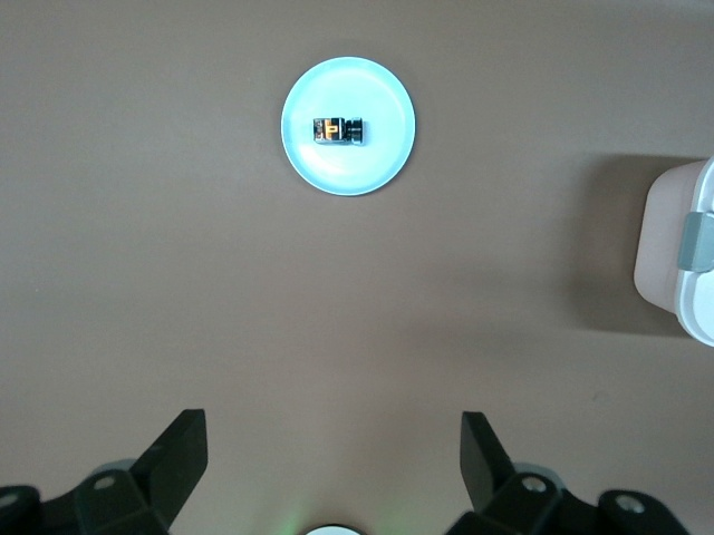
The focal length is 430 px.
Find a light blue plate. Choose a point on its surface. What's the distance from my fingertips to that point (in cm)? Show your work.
Where the fingertips would meet: pixel (333, 435), depth ≈ 16.4 cm
Light blue plate: pixel (348, 88), depth ≈ 60.0 cm
Ahead = object depth - fingertip depth = 60.0 - 16.4 = 43.6 cm
Right of the fingertips ≈ -0.6 cm
Down from the fingertips ≈ -31.8 cm
Distance = √(ahead² + right² + down²) = √(43.6² + (-0.6)² + (-31.8)²) = 54.0 cm
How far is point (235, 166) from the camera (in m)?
0.629
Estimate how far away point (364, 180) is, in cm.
61.9
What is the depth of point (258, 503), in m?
0.708
